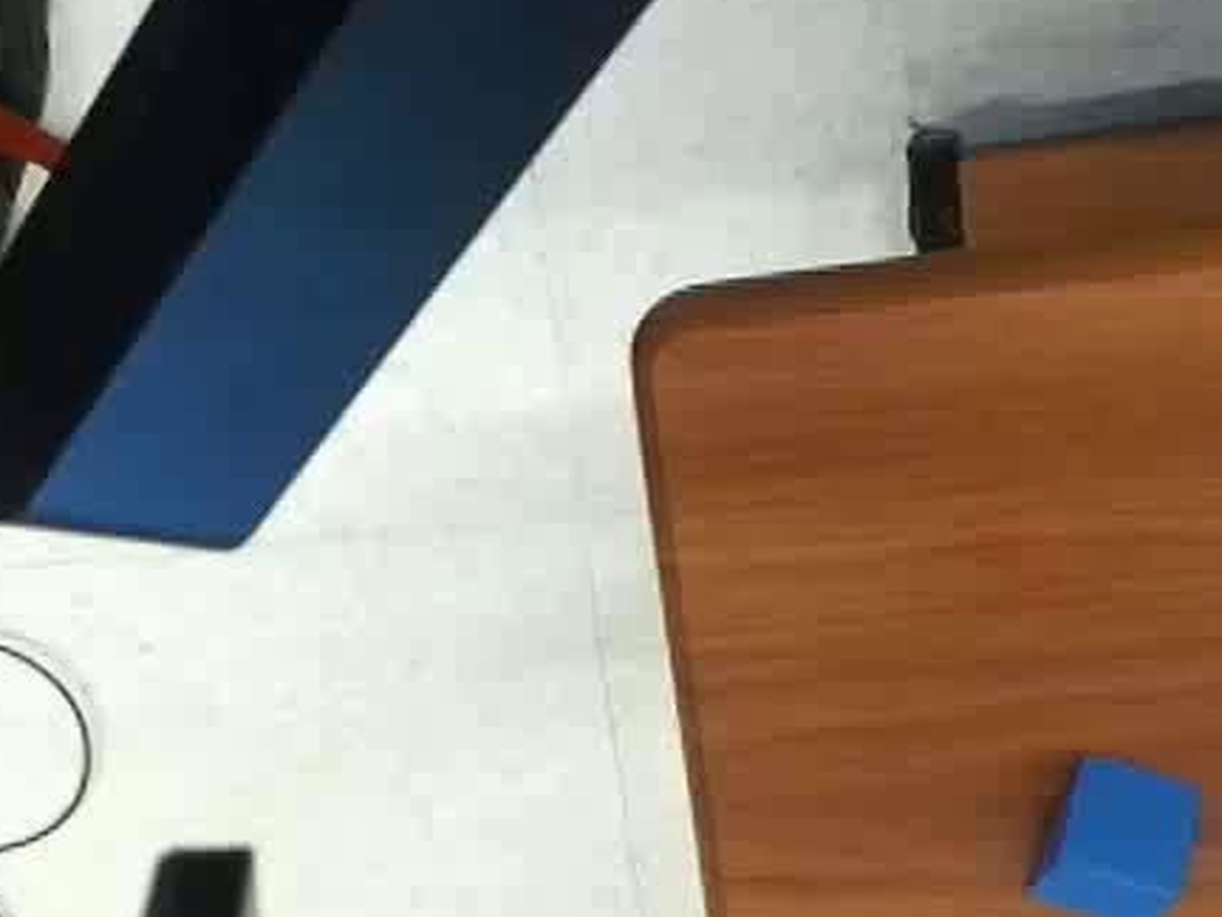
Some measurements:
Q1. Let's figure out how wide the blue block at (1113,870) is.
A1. 3.3 centimeters

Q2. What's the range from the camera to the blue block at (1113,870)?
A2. 50.8 centimeters

